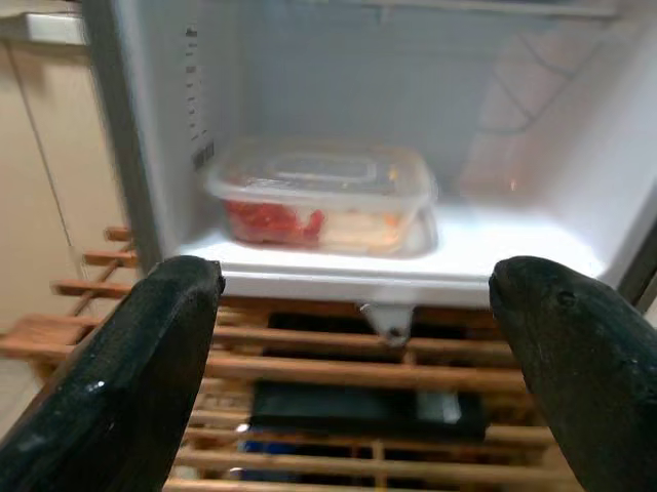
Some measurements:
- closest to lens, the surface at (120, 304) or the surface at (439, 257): surface at (120, 304)
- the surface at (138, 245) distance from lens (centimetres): 31
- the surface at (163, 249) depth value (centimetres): 32
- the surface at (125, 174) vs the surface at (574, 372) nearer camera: surface at (574, 372)
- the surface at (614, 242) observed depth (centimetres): 32
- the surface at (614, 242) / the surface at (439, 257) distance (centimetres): 13
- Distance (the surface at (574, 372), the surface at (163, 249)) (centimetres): 30
